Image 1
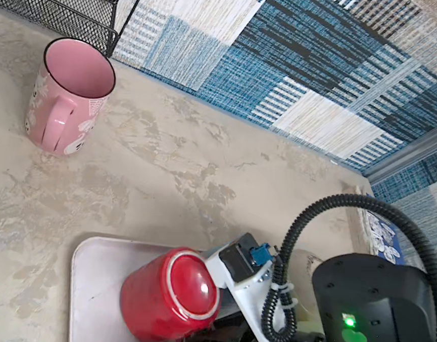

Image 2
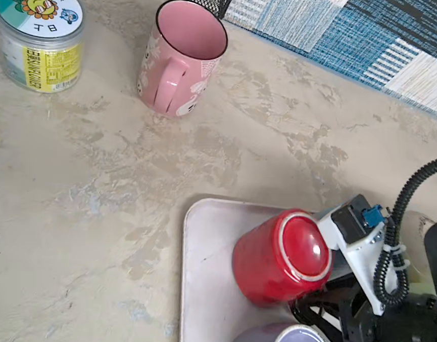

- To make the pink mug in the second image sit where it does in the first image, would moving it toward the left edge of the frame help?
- Yes
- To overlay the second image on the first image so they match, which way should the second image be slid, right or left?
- Left
